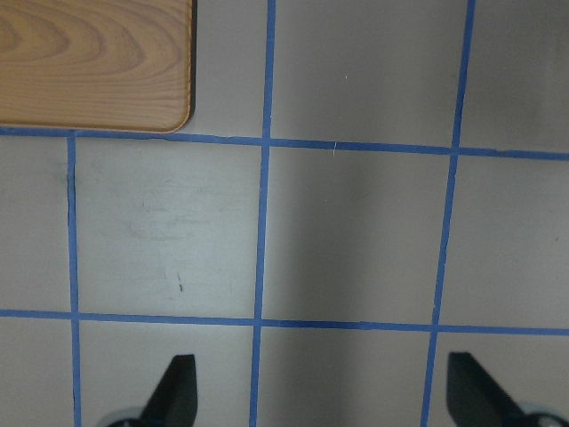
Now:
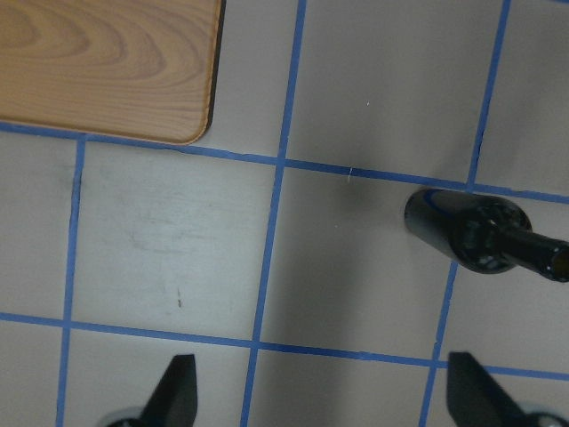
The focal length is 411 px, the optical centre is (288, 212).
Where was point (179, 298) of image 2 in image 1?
[179, 283]
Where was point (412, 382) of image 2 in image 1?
[415, 348]
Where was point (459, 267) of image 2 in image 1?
[451, 231]
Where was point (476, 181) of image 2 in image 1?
[460, 145]
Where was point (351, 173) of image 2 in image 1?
[336, 146]
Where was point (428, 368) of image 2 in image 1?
[428, 333]
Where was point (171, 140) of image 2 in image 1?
[157, 129]
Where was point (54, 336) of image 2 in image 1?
[64, 329]
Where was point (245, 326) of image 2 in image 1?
[246, 305]
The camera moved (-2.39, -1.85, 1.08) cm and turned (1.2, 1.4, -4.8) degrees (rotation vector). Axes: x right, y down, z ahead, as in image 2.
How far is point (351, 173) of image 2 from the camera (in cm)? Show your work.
Same point in image 1: (336, 146)
Lens distortion: small
Without the rotation = (336, 146) rotated by (-1.2, -1.4, 4.8) degrees = (331, 159)
Parallax in x = 331 − 351 = -20 px
Pixels from centre = 331 − 288 = 43 px
Depth = (focal length × move right − pixels from centre × move ahead) / parallax = (411 × (-2.39) − 43 × 1.08) / (-20) = (-982.29 − 46.44) / (-20) = -1028.73 / (-20) = 51.4 cm
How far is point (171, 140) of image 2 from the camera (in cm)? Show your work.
Same point in image 1: (157, 129)
Lens distortion: small
Without the rotation = (157, 129) rotated by (-1.2, -1.4, 4.8) degrees = (154, 126)
Parallax in x = 154 − 171 = -17 px
Pixels from centre = 154 − 288 = -134 px
Depth = (focal length × move right − pixels from centre × move ahead) / parallax = (411 × (-2.39) − (-134) × 1.08) / (-17) = (-982.29 − (-144.72)) / (-17) = -837.57 / (-17) = 49.3 cm
